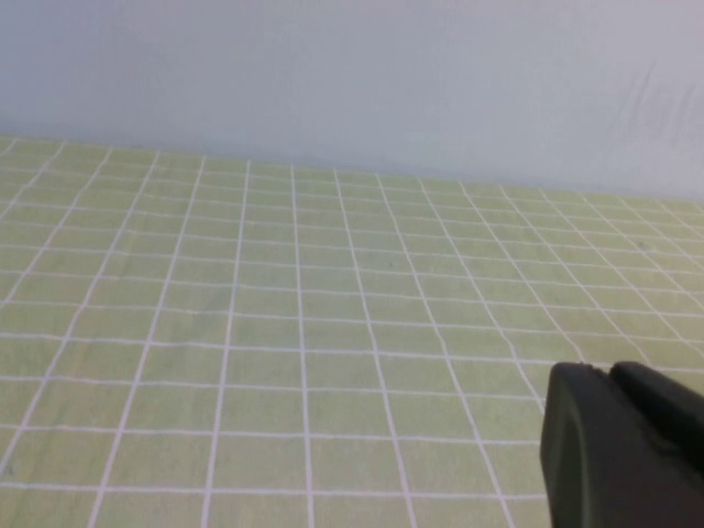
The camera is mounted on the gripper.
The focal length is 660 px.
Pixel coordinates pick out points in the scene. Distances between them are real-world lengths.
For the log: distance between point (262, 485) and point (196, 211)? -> 371 mm
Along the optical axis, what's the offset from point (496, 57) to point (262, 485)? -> -404 mm
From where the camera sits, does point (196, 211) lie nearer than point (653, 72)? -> Yes
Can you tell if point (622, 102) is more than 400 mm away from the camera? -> Yes
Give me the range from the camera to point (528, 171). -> 821 mm
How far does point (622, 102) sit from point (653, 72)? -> 47 mm
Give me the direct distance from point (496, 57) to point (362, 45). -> 153 mm
